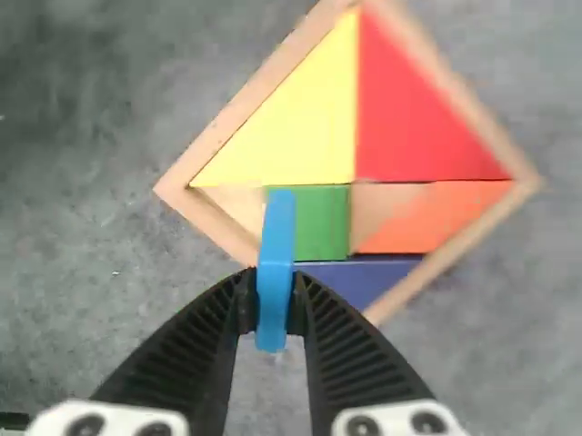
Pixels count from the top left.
ok so the spot at pixel column 495, row 372 and the spot at pixel column 21, row 218, which one is further away from the camera in this shot
spot at pixel column 495, row 372

Of the spot at pixel column 84, row 308 and the spot at pixel column 207, row 155, which has the smaller depth?
spot at pixel column 207, row 155

In this image, which is closer: the spot at pixel column 173, row 266 or the spot at pixel column 520, row 388?
spot at pixel column 173, row 266

Depth of the spot at pixel column 337, row 265 from the viewer (metres)? Leave out the unit.
0.187

